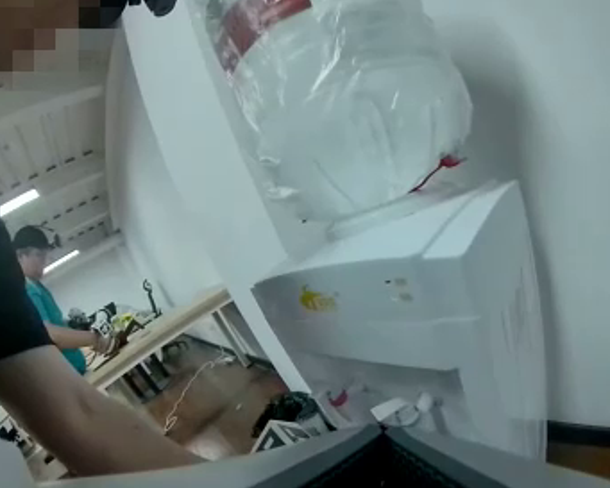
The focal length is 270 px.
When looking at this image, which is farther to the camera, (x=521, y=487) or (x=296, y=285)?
(x=296, y=285)

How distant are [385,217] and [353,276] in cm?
9.8

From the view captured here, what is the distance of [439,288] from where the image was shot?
0.139m

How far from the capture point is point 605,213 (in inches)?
9.75

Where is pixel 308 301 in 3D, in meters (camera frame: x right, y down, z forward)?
(0.002, 0.052, 0.251)

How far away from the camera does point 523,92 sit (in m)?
0.304

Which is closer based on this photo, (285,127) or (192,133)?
(285,127)

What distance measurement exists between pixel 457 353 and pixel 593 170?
380 millimetres

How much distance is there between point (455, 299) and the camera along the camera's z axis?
0.134 metres

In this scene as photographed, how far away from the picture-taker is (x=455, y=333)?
0.142 metres

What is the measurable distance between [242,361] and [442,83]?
2438 mm

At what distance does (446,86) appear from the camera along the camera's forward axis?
0.641ft

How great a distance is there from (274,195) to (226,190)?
17.69 inches

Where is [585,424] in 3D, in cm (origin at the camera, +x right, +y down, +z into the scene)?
(61.0, 39.3, 29.8)

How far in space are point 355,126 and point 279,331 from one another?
0.254m

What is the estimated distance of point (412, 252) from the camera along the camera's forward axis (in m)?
0.151

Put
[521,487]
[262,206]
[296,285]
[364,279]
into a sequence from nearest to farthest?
[521,487], [364,279], [296,285], [262,206]

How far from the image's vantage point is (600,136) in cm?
23.3

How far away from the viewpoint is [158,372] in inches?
115.12

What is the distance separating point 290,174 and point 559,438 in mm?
826

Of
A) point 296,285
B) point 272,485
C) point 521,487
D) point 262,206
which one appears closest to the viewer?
point 521,487

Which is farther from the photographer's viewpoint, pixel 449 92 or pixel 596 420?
pixel 596 420

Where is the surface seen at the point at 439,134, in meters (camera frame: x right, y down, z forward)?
(0.108, -0.098, 0.211)
